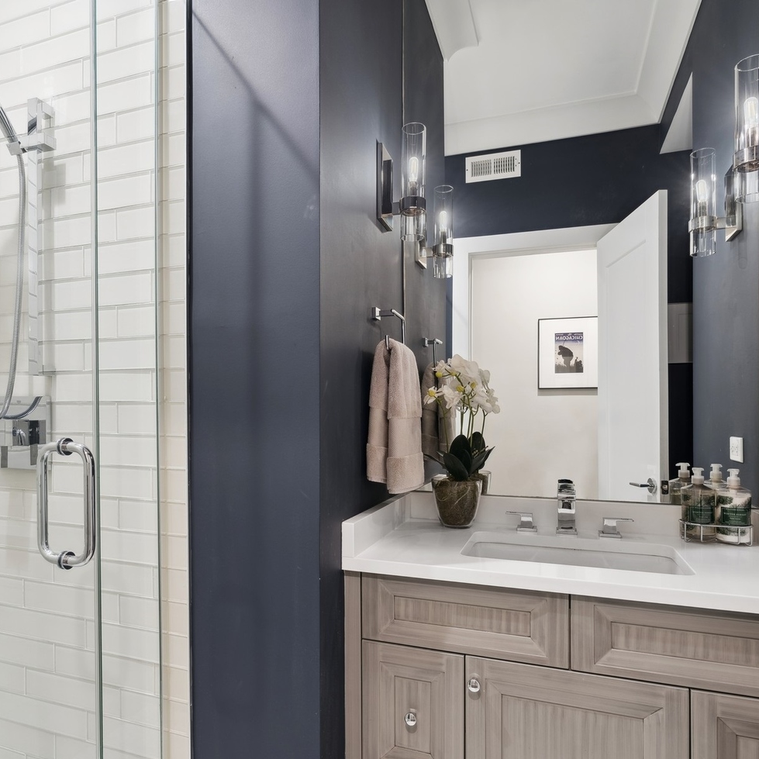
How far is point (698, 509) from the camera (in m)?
1.39
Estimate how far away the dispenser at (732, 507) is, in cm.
139.5
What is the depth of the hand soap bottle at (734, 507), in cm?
139.5
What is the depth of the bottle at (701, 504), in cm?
141.9
